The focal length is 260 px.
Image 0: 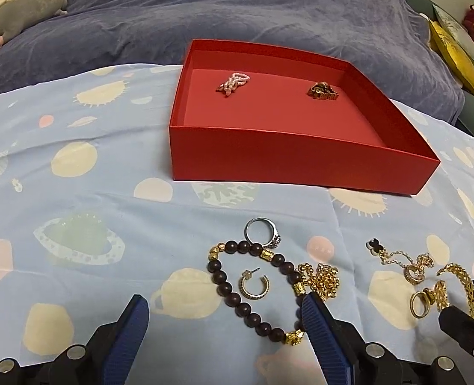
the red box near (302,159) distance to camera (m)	0.194
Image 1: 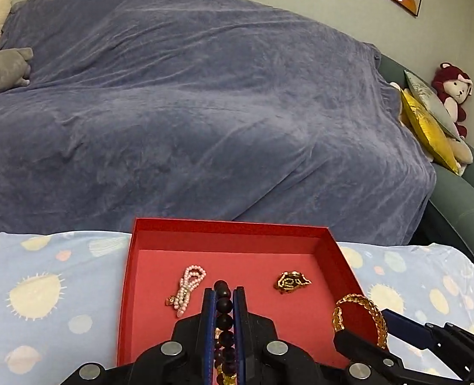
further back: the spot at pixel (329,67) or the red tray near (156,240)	spot at pixel (329,67)
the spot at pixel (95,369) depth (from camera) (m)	0.057
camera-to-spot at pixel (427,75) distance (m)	1.513
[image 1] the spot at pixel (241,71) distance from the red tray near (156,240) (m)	0.903
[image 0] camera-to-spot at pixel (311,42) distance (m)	0.729
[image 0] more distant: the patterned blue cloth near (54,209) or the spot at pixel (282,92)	spot at pixel (282,92)
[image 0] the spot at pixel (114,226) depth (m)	0.163
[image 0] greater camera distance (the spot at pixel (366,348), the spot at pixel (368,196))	spot at pixel (368,196)
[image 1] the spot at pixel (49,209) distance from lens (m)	0.648
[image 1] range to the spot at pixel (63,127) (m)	0.595
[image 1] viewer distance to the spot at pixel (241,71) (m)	1.000
